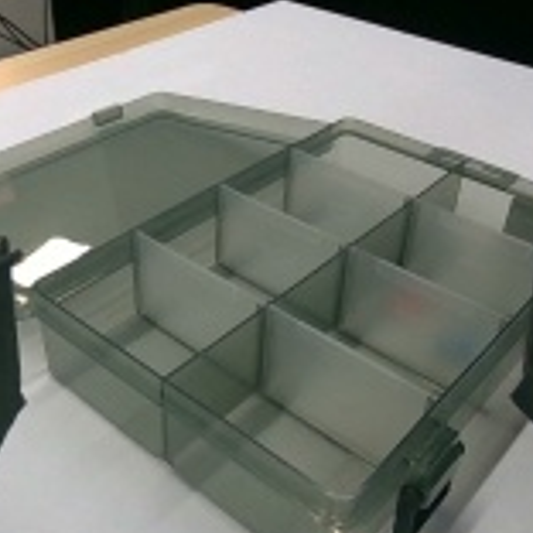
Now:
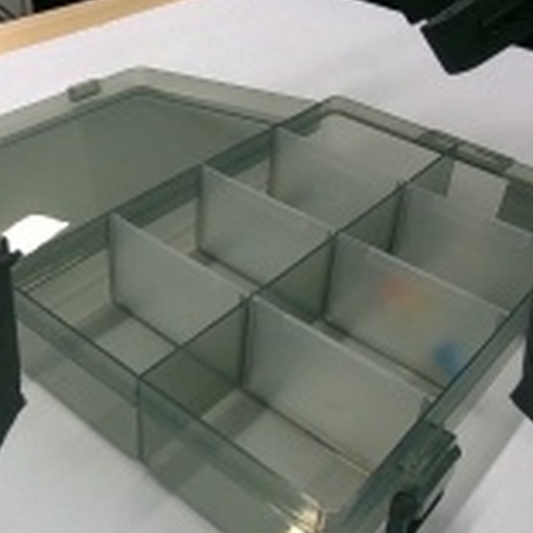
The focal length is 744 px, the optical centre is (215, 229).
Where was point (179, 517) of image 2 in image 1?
[201, 511]
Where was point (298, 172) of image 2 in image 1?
[312, 190]
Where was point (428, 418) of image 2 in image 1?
[432, 415]
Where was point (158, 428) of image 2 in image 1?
[183, 428]
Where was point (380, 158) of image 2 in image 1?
[390, 176]
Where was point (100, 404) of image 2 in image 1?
[127, 407]
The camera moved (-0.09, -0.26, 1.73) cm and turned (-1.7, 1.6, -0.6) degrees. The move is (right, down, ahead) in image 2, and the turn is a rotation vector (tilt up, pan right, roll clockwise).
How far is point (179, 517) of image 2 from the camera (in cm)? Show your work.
Match in image 1: (201, 511)
Lens distortion: small
Corrected for the turn = (201, 511) rotated by (1.7, -1.6, 0.6) degrees = (178, 486)
Disparity in y = 486 − 517 = -31 px
Pixels from centre = 486 − 229 = 257 px
Depth = (focal length × move down − pixels from centre × move ahead) ÷ disparity = (744 × (-0.26) − 257 × 1.73) ÷ (-31) = (-193.44 − 444.61) ÷ (-31) = -638.05 ÷ (-31) = 20.6 cm
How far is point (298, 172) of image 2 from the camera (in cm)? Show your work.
Match in image 1: (312, 190)
Lens distortion: small
Corrected for the turn = (312, 190) rotated by (1.7, -1.6, 0.6) degrees = (292, 169)
Disparity in x = 292 − 298 = -6 px, too small to triangulate
Depth by eye ≈ 32.5 cm
